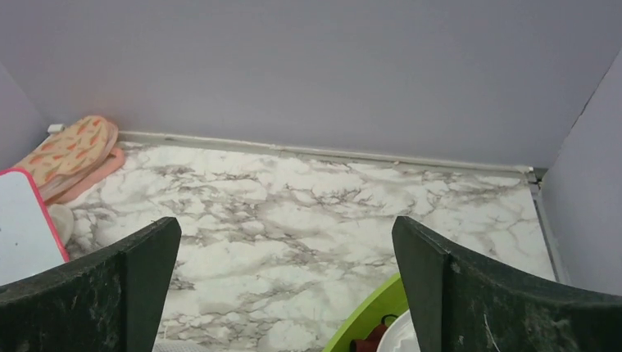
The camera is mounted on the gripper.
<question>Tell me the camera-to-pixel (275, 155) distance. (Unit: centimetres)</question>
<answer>77.9 centimetres</answer>
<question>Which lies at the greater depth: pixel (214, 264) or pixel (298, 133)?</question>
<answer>pixel (298, 133)</answer>
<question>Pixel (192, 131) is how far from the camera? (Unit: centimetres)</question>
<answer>83.7 centimetres</answer>
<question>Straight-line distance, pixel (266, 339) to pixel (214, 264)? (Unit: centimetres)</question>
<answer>15.9 centimetres</answer>
